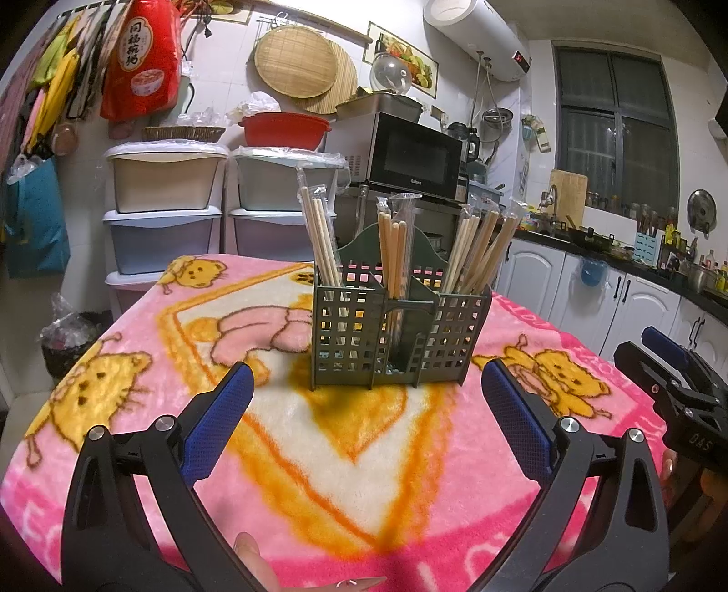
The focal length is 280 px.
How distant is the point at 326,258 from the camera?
0.233m

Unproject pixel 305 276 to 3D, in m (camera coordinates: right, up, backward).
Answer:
(-0.126, 0.030, -0.607)

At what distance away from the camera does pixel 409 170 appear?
3.058ft

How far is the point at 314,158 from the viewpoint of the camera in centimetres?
72.6

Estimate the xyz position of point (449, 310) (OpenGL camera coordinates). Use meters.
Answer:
(0.084, -0.020, -0.264)

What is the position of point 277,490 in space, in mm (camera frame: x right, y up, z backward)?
(-58, -135, -148)

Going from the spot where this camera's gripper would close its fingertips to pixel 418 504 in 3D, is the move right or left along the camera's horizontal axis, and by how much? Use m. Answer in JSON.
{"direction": "right", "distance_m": 0.038}

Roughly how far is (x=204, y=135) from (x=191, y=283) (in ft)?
1.444

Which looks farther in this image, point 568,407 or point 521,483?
point 568,407

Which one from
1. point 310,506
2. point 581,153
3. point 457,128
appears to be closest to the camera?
point 310,506

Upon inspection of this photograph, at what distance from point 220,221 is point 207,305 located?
417 mm

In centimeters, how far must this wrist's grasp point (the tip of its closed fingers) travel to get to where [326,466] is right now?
10.9

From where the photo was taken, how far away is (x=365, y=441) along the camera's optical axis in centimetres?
20.6

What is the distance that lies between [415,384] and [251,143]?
2.678 feet

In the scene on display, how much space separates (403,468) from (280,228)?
73.1 cm

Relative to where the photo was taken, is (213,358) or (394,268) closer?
(394,268)

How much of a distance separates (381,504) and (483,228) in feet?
0.869

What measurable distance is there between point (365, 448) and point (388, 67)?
5.070 feet

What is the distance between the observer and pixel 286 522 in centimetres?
12.5

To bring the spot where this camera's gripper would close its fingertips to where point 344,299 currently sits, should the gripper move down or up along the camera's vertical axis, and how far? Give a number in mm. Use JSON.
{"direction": "up", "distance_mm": 27}

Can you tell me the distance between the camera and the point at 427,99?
4.529 feet

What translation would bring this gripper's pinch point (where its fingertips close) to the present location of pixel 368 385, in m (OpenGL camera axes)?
(0.005, -0.063, -0.145)

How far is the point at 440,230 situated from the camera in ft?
5.944

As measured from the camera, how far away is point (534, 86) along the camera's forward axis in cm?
159.7

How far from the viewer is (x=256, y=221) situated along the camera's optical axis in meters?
0.737

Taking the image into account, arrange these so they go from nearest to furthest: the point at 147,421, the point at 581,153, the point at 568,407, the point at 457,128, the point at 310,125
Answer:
the point at 147,421, the point at 568,407, the point at 310,125, the point at 457,128, the point at 581,153

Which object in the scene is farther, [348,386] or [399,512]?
[348,386]
